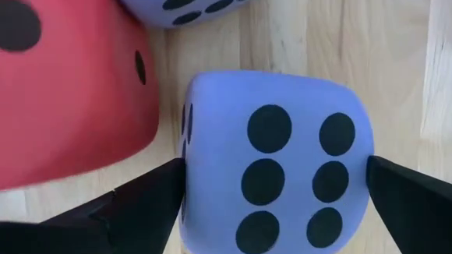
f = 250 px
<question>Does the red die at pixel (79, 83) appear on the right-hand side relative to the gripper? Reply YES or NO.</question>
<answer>NO.</answer>
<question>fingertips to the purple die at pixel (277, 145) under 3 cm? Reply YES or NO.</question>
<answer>YES.</answer>
